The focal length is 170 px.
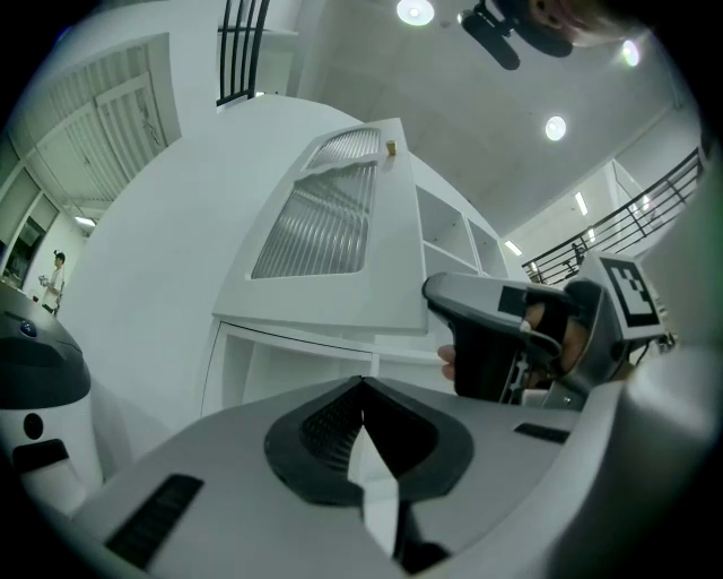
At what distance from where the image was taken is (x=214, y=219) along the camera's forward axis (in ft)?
1.60

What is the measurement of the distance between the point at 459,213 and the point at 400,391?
820mm

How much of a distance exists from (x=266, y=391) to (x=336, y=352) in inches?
11.90

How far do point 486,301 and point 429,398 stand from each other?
0.07m

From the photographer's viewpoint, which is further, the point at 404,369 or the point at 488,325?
the point at 404,369

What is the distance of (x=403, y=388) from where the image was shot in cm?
8.9

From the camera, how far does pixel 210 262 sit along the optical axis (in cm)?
44.3

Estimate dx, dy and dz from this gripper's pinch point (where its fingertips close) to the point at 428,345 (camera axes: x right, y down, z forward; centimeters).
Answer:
(26.4, 16.6, 52.9)

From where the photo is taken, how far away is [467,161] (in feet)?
8.43

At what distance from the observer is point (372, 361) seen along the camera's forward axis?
29.5cm

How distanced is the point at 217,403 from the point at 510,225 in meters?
4.65

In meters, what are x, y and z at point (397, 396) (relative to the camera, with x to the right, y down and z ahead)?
(0.018, 0.054, 0.078)

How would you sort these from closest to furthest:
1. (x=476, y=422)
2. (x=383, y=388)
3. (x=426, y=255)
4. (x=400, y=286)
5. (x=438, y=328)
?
1. (x=476, y=422)
2. (x=383, y=388)
3. (x=400, y=286)
4. (x=426, y=255)
5. (x=438, y=328)

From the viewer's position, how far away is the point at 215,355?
0.21 metres

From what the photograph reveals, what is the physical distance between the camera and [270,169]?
0.65m

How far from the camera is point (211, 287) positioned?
0.42m

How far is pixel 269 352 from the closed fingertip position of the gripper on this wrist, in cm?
44.2

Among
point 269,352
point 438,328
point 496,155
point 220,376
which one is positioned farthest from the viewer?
point 496,155

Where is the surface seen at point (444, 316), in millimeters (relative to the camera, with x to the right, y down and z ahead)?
(69, 21, 132)

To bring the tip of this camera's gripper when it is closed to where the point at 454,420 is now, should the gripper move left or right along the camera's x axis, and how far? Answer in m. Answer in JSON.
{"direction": "right", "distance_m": 0.028}

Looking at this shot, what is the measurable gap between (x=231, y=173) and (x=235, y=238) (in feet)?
1.27

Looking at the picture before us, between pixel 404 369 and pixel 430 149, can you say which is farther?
pixel 430 149

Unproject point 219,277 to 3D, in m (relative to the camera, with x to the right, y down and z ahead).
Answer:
(-0.438, -0.041, 0.443)

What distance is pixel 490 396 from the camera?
0.10 metres

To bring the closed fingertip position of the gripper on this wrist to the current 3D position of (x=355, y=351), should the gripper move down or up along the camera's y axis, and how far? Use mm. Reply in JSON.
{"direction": "down", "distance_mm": 53}

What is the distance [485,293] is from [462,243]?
0.66 m

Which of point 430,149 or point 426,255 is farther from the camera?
point 430,149
